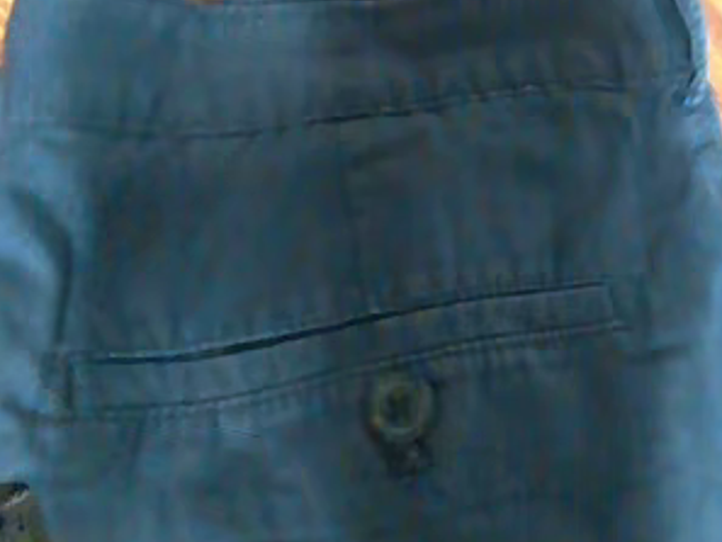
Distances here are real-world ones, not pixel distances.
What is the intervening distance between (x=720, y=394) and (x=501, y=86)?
106mm

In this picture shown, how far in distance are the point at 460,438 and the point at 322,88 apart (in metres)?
0.098

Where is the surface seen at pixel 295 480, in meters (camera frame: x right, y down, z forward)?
(-0.015, 0.048, 0.184)

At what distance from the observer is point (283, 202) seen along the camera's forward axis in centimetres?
20.1

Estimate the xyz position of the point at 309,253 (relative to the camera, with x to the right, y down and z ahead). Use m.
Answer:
(-0.012, -0.004, 0.197)

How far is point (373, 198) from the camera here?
0.668ft

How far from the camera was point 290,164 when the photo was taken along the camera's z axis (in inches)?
8.03

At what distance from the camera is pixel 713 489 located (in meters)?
0.210

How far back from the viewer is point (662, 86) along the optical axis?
0.222 meters

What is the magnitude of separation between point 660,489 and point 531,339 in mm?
53

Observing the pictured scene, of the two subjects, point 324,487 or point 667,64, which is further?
point 667,64

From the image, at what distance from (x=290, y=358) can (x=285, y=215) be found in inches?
1.43

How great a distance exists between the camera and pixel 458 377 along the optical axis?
0.645 ft

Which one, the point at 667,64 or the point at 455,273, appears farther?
the point at 667,64

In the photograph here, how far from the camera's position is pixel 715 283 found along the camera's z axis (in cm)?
21.7

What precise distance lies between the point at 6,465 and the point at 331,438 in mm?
72

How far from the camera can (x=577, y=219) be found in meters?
0.213

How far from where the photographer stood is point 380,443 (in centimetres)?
18.9

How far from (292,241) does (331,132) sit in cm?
3.2

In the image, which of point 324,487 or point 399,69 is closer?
point 324,487

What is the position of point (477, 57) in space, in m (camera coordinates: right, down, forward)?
(0.033, -0.060, 0.218)
